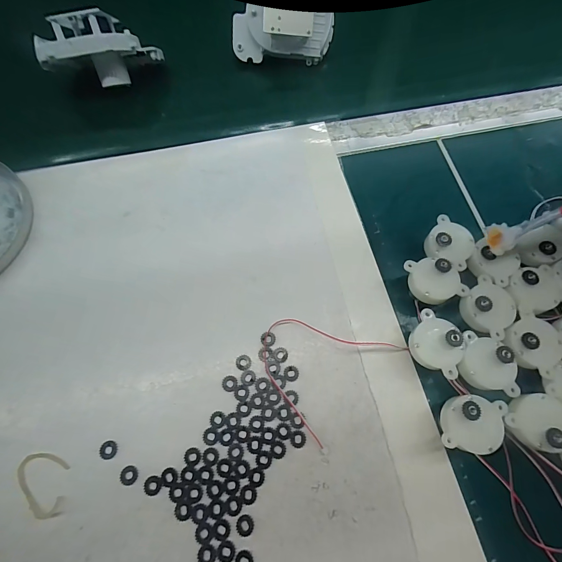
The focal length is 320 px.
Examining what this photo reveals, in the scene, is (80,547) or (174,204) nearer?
(80,547)

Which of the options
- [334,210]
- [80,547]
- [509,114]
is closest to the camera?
[80,547]

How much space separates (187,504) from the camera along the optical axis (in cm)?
19.9

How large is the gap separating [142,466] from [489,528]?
0.215 metres

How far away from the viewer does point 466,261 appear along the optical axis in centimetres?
23.1

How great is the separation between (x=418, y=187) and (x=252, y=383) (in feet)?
0.713

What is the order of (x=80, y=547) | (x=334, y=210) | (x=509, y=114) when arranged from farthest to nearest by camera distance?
(x=509, y=114)
(x=334, y=210)
(x=80, y=547)

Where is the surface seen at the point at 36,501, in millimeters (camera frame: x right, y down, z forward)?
(-146, 132, 197)

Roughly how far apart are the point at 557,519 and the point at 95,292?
34.3 cm

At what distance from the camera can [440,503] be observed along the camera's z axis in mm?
199

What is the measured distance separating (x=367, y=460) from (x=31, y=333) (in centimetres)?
25.6

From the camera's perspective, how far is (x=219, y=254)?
27.0 centimetres

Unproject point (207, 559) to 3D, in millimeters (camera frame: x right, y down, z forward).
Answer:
(-42, 159, 188)

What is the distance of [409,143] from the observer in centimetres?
30.0

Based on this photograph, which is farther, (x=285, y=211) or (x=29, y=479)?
(x=285, y=211)

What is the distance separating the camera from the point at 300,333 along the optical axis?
236 millimetres

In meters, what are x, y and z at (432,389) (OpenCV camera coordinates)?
(0.106, 0.075, 0.224)

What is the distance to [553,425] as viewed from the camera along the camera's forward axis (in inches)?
7.49

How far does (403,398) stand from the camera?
22.0 cm

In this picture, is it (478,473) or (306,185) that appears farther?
(306,185)

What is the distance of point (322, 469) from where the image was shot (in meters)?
0.206

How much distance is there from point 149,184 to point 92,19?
149mm

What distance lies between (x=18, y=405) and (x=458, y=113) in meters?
0.443
